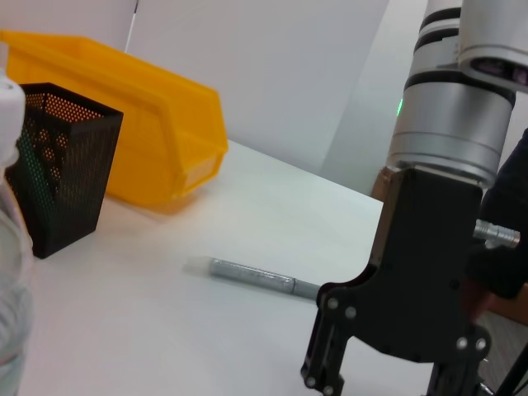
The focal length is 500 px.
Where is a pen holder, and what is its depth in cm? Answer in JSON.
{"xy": [58, 182], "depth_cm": 35.3}
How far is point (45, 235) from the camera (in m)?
0.366
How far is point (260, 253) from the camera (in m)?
0.503
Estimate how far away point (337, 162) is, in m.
2.612
